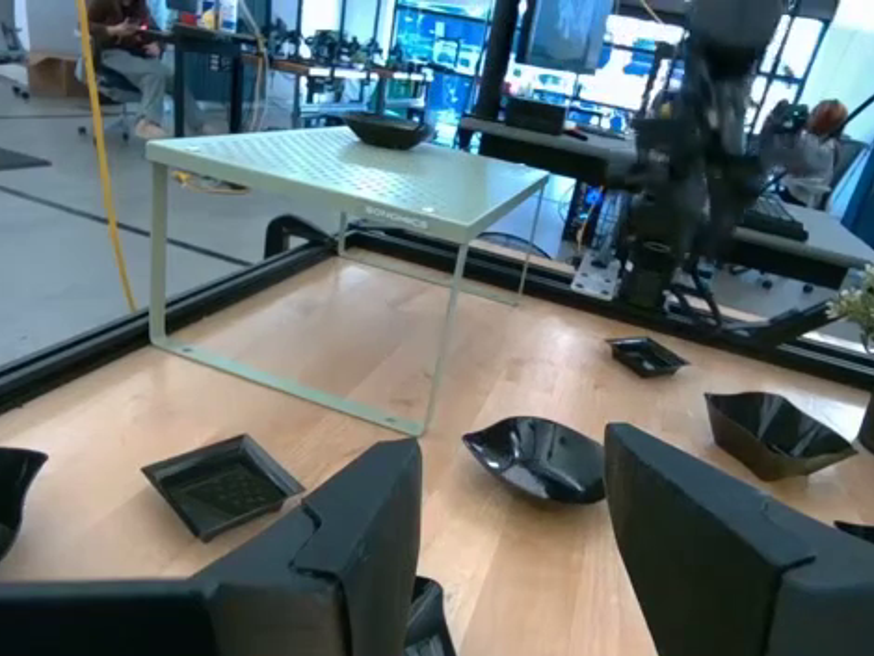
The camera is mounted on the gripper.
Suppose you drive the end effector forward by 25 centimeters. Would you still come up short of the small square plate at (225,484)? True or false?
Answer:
False.
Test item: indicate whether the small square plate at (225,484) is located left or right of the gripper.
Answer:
Left.
